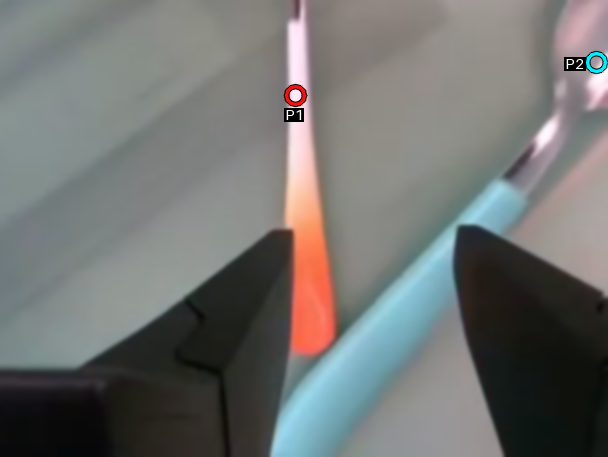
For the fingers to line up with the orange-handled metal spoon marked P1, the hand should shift 1.8cm left.
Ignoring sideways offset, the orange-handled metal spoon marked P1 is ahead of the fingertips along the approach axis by 4.9cm.
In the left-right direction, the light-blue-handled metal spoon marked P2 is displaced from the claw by 5.8cm right.
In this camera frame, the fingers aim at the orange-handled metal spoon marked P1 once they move up.
